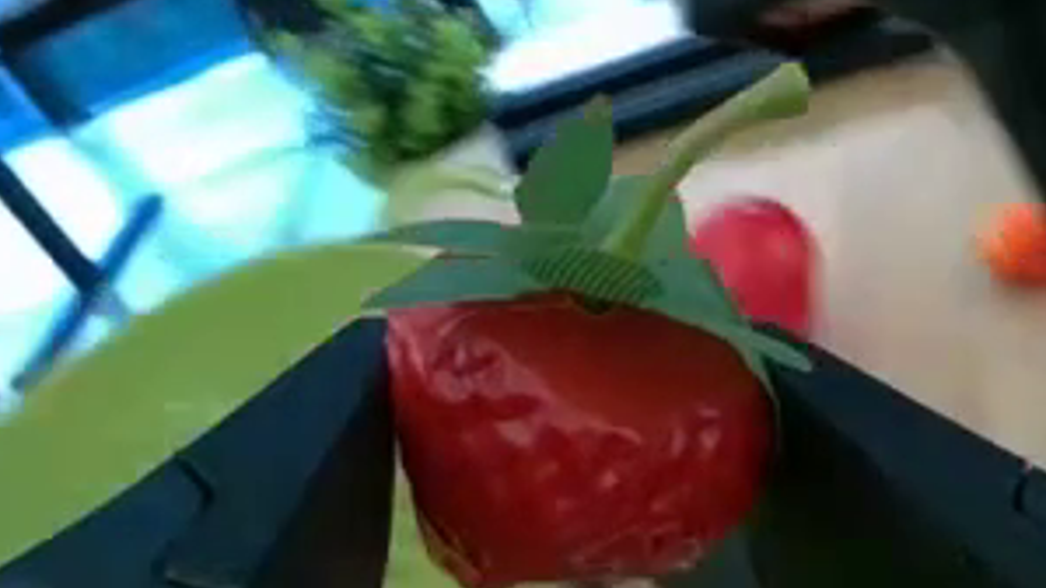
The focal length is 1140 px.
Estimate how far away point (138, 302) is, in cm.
291.2
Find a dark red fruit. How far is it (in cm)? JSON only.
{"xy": [578, 411], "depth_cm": 8.8}
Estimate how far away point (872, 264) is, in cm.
48.6
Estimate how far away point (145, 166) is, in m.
3.633
